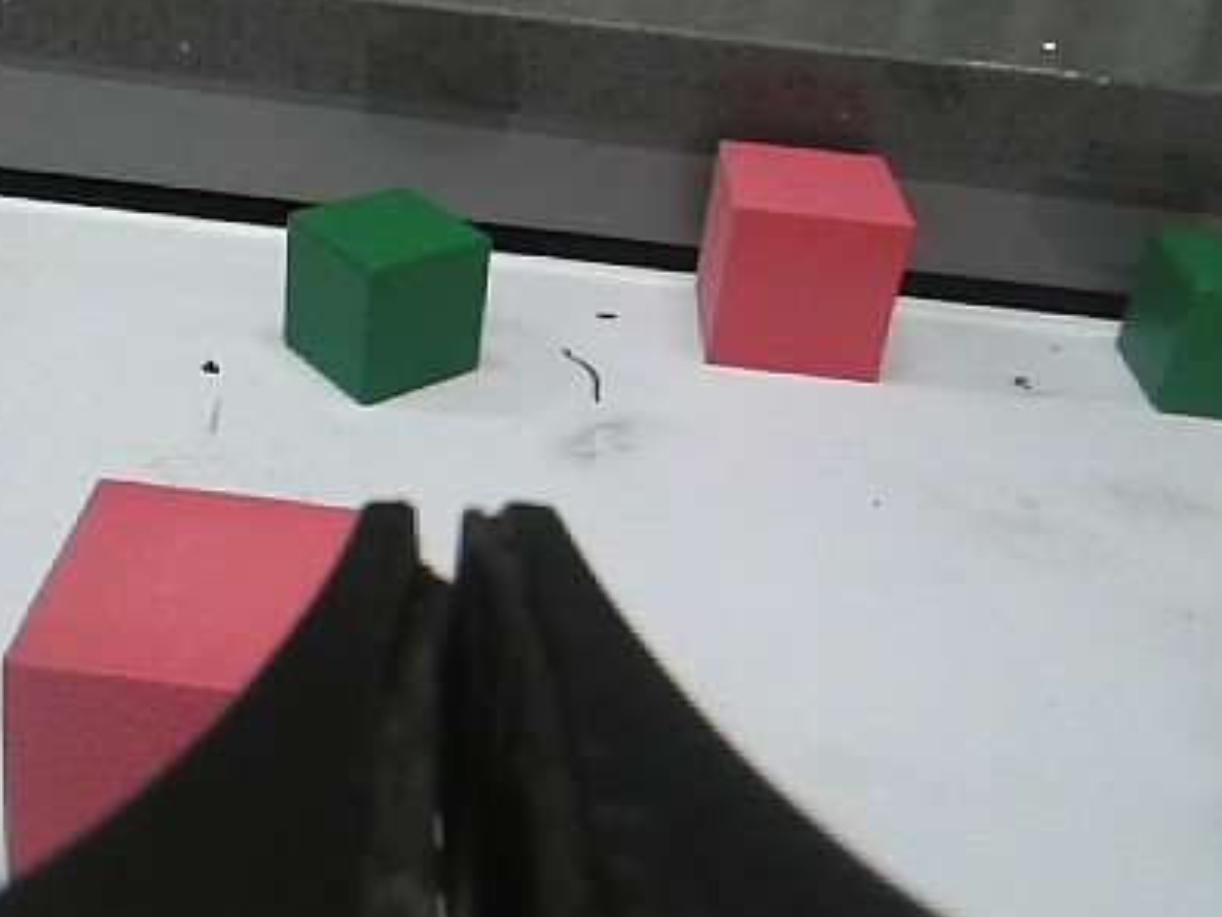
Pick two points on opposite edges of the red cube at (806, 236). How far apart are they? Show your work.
Real span: about 8.0 cm
Opposite edges: (792, 372), (816, 148)
Span in pixels = sqrt((816 - 792)^2 + (372 - 148)^2) = 225 px
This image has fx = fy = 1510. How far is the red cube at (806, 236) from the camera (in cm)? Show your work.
Depth = focal length * real span / span in pixels = 1510 * 8.0 / 225 = 53.7 cm
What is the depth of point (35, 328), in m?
0.499
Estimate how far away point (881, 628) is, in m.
0.403
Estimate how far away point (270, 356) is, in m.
0.497
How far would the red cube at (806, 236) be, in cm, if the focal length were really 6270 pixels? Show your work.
Depth = focal length * real span / span in pixels = 6270 * 8.0 / 225 = 222.9 cm
